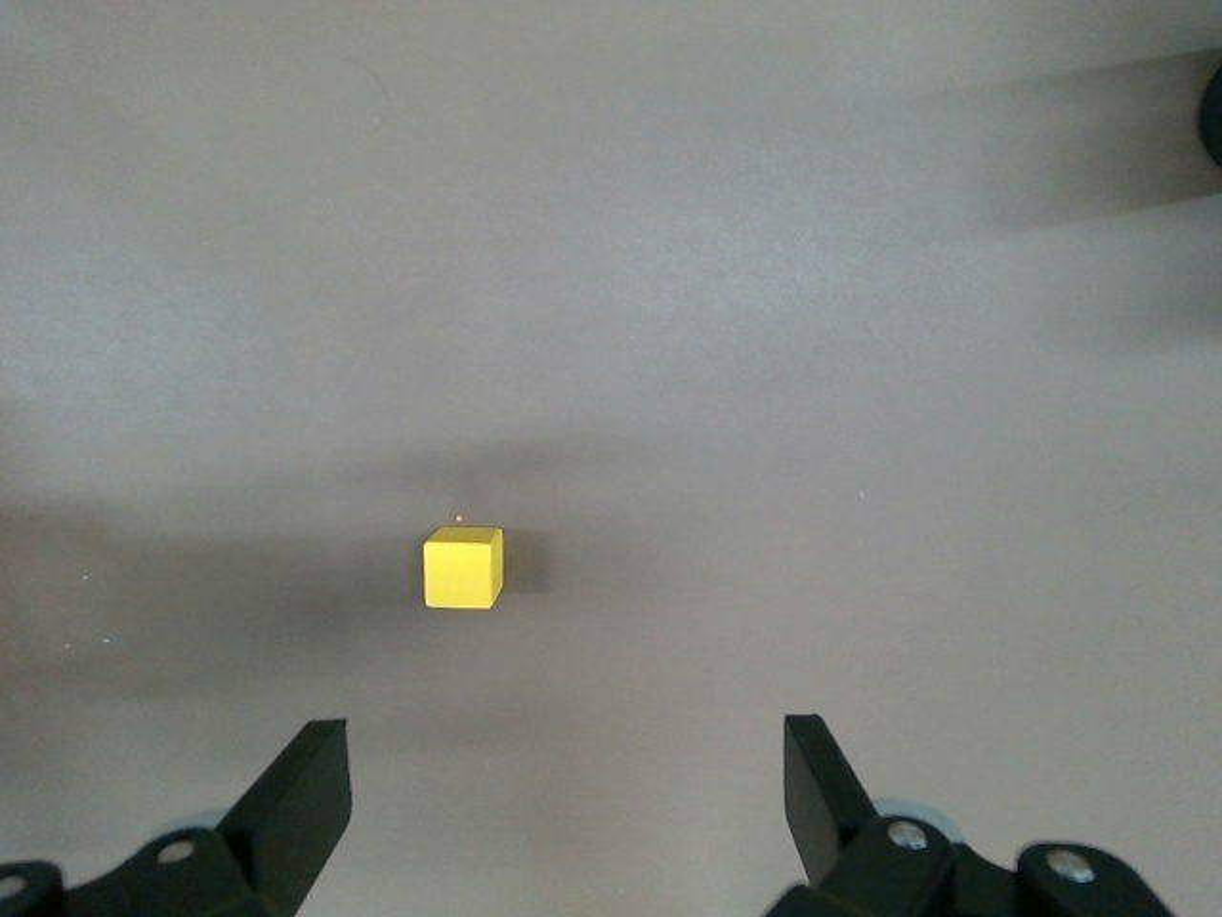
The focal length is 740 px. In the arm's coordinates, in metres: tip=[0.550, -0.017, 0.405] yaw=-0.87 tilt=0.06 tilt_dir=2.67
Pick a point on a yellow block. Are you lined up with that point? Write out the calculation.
Yellow block: pixel (464, 554)
Going straight down, the gripper lands at: (624, 466)
Error right in the picture ~ -0.112 m
Error up in the picture ~ -0.056 m
Picture right, in the arm's axes = (cos(yaw), sin(yaw)) = (cos(-0.87), sin(-0.87)) = (0.645, -0.764)
Picture up, in the arm's axes = (-sin(yaw), cos(yaw)) = (0.764, 0.645)
Move = error right * picture right + error up * picture up = -0.112 * (0.645, -0.764) + (-0.056) * (0.764, 0.645) = (-0.115, 0.049) m
Goal = tip + move = (0.550, -0.017) + (-0.115, 0.049) = (0.435, 0.032) m
Distance to move = sqrt((-0.115)**2 + 0.049**2) = 0.125 m
Lined up (within 0.02 m)? 0.125 >= 0.02, so no
